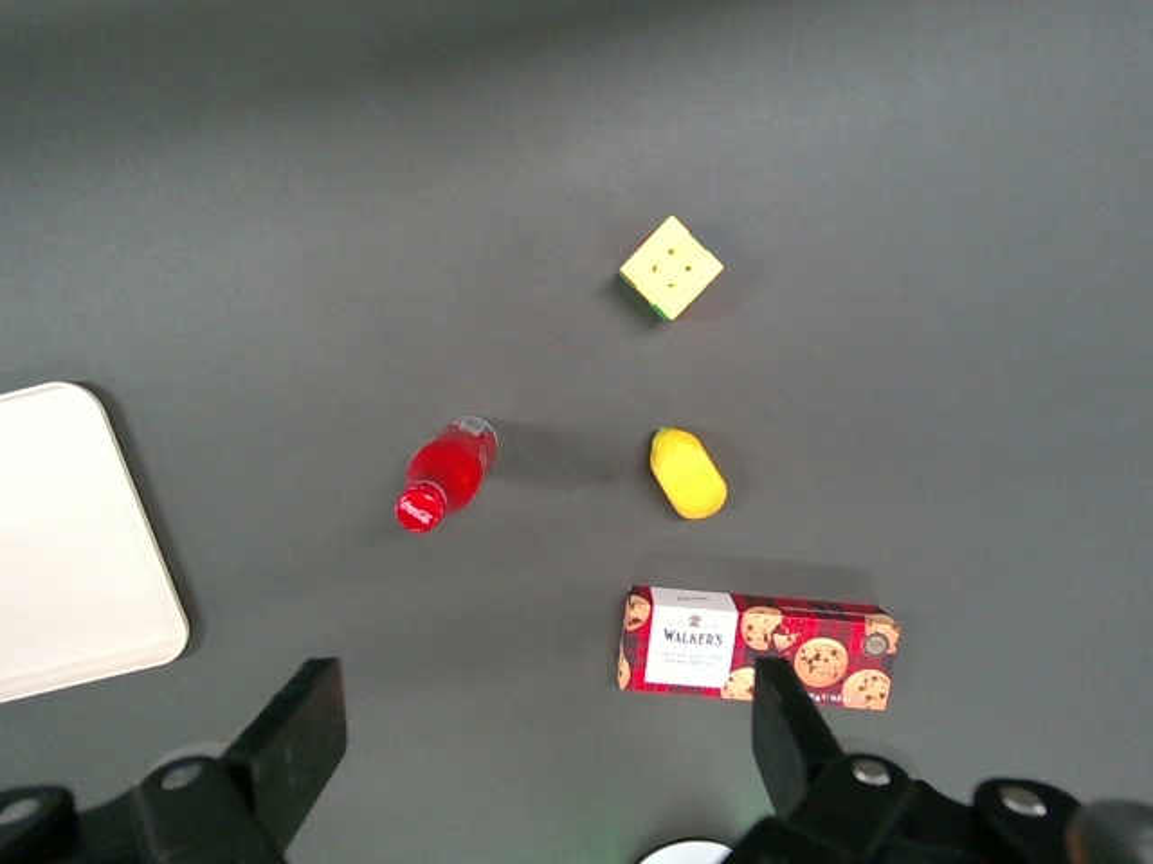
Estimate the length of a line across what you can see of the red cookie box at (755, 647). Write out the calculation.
Real size ≈ 24.2 cm
Edges: (622, 637), (893, 659)
Apparent size = √((893 − 622)² + (659 − 637)²) = 272 px
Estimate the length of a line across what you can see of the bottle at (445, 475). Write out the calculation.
Real size ≈ 5.1 cm
Edges: (419, 450), (469, 499)
Apparent size = √((469 − 419)² + (499 − 450)²) = 70 px
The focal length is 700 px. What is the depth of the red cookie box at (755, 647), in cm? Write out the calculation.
Distance = focal length × real size / apparent size = 700 × 24.2 / 272 = 62.3 cm
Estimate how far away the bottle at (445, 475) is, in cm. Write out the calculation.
Distance = focal length × real size / apparent size = 700 × 5.1 / 70 = 51.0 cm
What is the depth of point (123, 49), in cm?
53.7
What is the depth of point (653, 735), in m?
0.67
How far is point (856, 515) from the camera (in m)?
0.63
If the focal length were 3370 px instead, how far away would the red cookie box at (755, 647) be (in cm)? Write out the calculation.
Distance = focal length × real size / apparent size = 3370 × 24.2 / 272 = 299.8 cm
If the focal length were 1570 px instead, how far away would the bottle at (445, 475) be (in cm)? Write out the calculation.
Distance = focal length × real size / apparent size = 1570 × 5.1 / 70 = 114.4 cm
